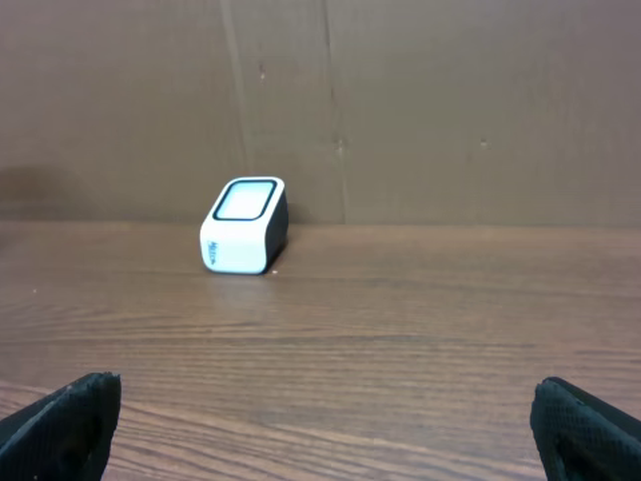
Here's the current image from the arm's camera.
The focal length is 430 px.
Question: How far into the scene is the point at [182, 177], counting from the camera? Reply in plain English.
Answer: The distance between the lens and the point at [182, 177] is 27.8 inches.

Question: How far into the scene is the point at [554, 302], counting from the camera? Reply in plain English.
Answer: The distance between the lens and the point at [554, 302] is 16.5 inches.

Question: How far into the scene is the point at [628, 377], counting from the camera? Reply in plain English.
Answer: The distance between the lens and the point at [628, 377] is 12.8 inches.

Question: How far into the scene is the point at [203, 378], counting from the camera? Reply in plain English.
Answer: The distance between the lens and the point at [203, 378] is 14.9 inches.

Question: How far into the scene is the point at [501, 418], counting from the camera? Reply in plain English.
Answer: The distance between the lens and the point at [501, 418] is 12.0 inches.

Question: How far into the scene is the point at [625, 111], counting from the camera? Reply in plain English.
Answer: The distance between the lens and the point at [625, 111] is 19.2 inches.

